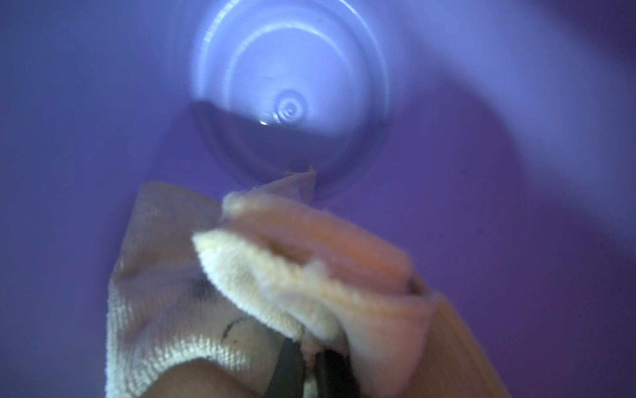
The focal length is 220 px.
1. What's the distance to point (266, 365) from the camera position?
4.1 inches.
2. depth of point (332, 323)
3.1 inches.
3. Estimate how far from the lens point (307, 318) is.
3.2 inches.
